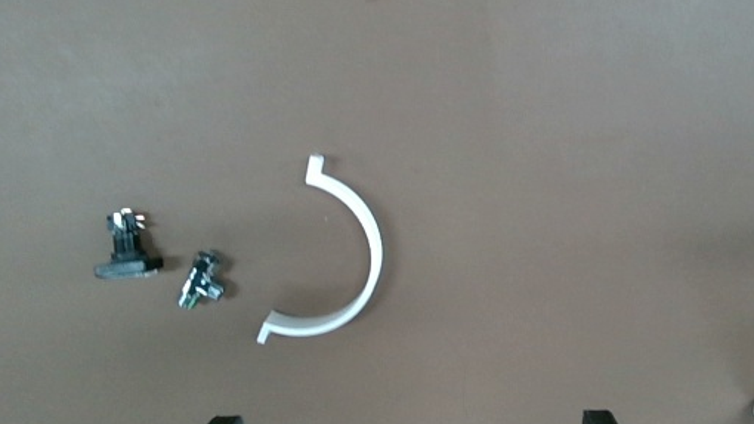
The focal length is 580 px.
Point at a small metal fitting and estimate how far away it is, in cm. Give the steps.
Location: (200, 285)
Opposite edges: (187, 275), (224, 291)
Size in the image = sqrt((224 - 187)^2 + (291 - 275)^2) = 40 px
Real size: about 3.8 cm
Depth = focal length * real size / size in the image = 580 * 3.8 / 40 = 55.1 cm
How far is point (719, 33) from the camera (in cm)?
52.0
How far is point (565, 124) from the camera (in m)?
0.539
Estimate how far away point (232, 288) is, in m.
0.577
